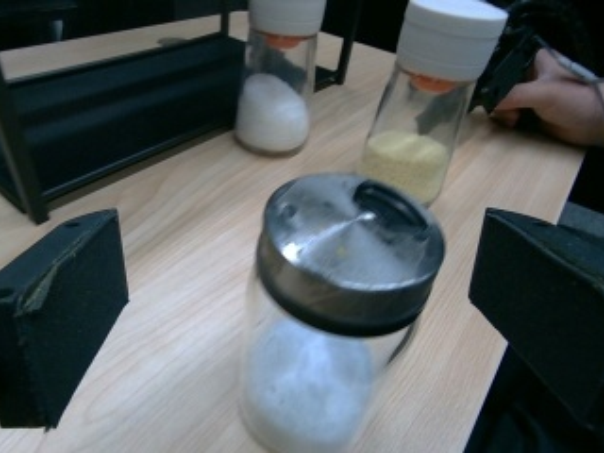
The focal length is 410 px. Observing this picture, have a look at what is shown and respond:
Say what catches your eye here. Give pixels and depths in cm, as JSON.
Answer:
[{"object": "metal-lidded jar", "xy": [336, 312], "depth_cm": 13.3}]

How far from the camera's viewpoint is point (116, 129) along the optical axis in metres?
0.380

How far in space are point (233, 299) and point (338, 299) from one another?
15.3 cm

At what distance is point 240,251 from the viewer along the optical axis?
30.6 centimetres

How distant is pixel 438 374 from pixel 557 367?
0.182 meters

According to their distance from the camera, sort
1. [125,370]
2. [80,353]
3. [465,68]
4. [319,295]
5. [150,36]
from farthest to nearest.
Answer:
[150,36], [465,68], [125,370], [319,295], [80,353]

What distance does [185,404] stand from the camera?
0.209 metres

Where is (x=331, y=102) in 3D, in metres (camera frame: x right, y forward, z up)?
(0.038, 0.556, 0.167)

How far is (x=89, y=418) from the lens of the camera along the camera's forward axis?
193 mm

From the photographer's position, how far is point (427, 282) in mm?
138

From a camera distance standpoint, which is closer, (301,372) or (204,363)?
(301,372)

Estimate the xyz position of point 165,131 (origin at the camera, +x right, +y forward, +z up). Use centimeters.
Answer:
(-13.5, 39.3, 9.4)

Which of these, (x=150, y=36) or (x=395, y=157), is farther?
(x=150, y=36)

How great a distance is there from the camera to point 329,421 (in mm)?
170

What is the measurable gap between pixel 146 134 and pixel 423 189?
26.3 centimetres

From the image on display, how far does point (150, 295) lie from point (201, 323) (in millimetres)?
40

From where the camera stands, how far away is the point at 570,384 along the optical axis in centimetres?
7.9

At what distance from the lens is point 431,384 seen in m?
0.244
